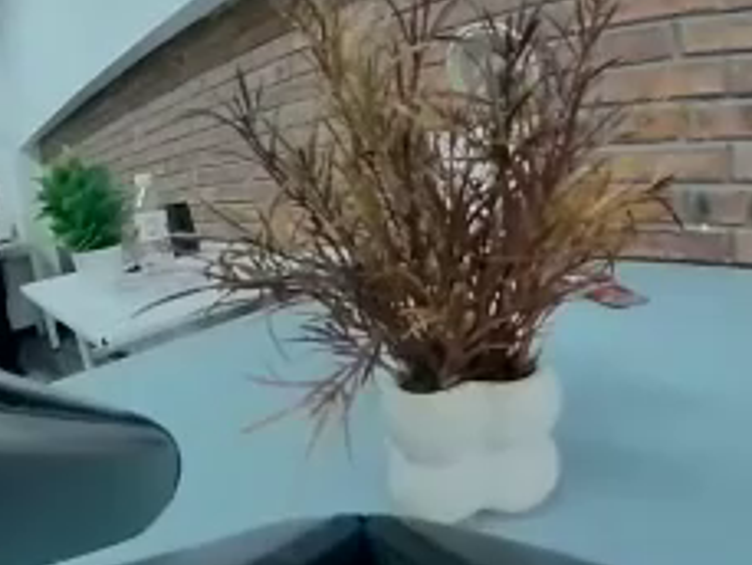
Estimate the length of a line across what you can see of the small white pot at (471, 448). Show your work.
Real size ≈ 8.2 cm
Edges: (389, 452), (553, 441)
Size in the image = sqrt((553 - 389)^2 + (452 - 441)^2) = 164 px
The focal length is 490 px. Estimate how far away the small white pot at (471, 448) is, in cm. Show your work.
Depth = focal length * real size / size in the image = 490 * 8.2 / 164 = 24.5 cm
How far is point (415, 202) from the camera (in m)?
0.18
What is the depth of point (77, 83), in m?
1.79
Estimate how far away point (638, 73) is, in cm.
62.0
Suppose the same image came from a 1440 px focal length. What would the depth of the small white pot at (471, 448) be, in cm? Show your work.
Depth = focal length * real size / size in the image = 1440 * 8.2 / 164 = 72.0 cm
